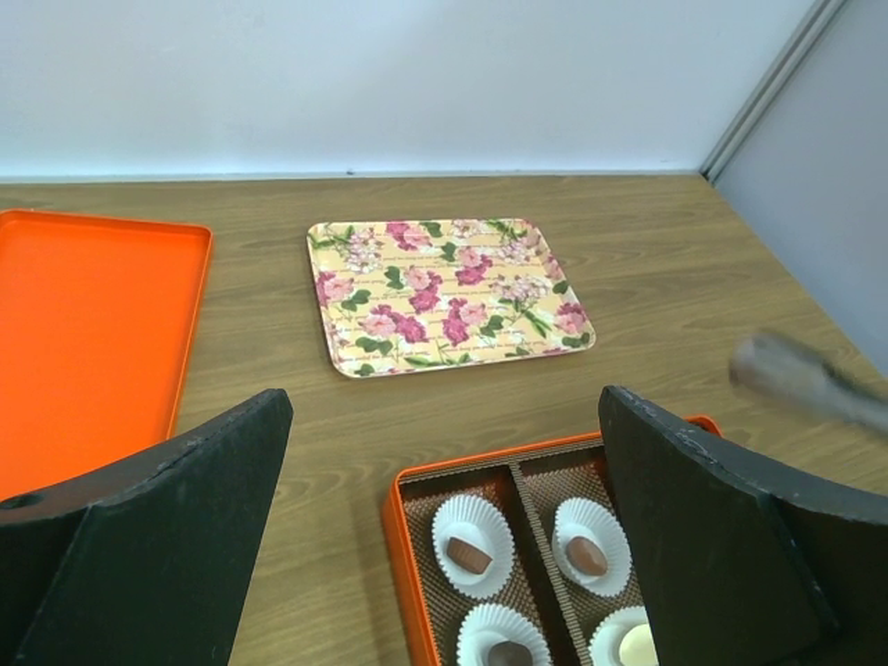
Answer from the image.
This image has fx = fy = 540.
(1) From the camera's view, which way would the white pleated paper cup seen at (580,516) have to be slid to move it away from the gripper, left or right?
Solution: right
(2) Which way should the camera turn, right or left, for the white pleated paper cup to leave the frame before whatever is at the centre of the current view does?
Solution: left
